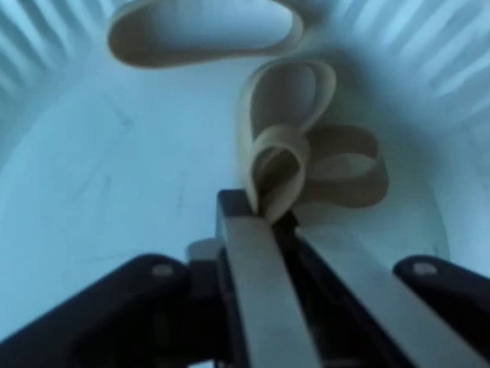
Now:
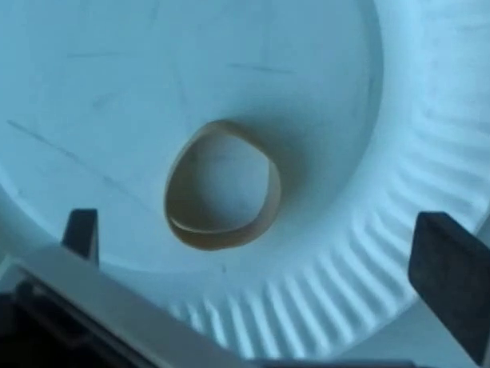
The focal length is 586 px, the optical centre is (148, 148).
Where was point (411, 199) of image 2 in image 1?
out of view
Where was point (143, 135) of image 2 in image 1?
hidden
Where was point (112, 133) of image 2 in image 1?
hidden
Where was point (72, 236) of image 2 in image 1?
on the gripper
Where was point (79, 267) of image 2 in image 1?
on the gripper
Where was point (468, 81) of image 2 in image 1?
out of view
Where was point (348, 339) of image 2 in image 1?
out of view
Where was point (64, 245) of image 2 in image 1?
on the gripper
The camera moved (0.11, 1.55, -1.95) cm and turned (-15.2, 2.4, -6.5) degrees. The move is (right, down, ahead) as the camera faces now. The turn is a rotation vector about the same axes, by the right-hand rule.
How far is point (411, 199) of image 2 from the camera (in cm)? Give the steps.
Match in image 1: out of view, so can't triangulate
Depth by eye ≈ 21.1 cm
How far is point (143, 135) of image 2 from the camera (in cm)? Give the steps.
Match in image 1: hidden, so can't triangulate
Depth by eye ≈ 20.7 cm
